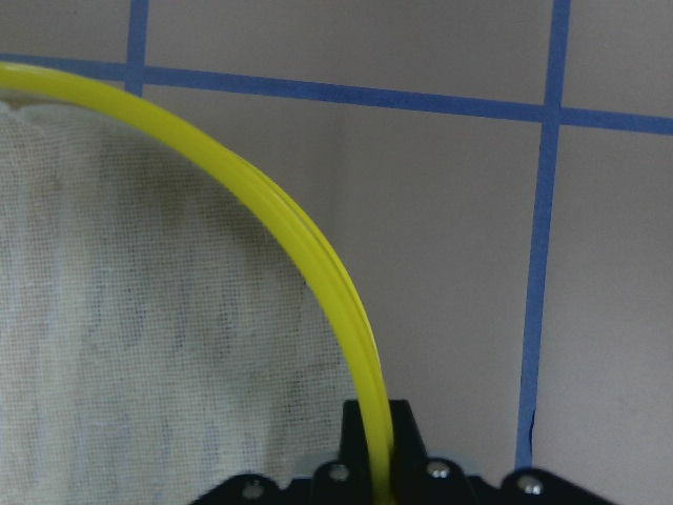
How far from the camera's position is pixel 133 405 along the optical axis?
0.780 ft

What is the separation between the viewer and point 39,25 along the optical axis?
0.880 feet

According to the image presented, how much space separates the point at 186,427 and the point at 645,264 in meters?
0.264

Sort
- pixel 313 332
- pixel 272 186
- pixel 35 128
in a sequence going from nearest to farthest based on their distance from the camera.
pixel 272 186 → pixel 313 332 → pixel 35 128

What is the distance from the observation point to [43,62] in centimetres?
26.9

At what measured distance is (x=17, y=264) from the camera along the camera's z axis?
0.745ft

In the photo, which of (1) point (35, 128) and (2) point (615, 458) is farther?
(2) point (615, 458)

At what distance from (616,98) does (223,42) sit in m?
0.224

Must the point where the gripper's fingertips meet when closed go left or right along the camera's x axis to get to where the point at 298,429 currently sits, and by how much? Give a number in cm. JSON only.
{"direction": "left", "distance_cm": 3.1}

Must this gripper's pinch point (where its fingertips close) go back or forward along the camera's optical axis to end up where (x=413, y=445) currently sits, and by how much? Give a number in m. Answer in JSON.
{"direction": "back", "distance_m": 0.032}

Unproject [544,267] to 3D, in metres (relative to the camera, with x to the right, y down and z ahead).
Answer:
(0.115, 0.011, 0.277)

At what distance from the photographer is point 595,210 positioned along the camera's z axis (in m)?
0.277

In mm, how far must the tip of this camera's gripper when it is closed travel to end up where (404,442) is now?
31

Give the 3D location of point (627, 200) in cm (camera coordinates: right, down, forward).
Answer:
(16.2, -2.8, 27.7)

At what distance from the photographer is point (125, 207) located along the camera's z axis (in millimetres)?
236

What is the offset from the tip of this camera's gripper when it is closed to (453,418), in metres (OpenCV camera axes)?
(0.053, 0.037, 0.119)

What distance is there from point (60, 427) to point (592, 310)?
28.9cm

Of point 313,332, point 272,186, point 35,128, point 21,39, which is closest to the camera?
point 272,186

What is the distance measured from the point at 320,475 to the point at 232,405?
127 millimetres

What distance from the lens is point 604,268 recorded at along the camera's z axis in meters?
0.278

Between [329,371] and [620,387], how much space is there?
191mm

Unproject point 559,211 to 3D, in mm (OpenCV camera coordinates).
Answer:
(124, -21, 276)

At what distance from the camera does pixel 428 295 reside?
276mm

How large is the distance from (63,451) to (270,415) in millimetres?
106

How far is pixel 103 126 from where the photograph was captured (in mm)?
235

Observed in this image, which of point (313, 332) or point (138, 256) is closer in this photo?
point (313, 332)

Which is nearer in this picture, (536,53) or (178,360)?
(178,360)
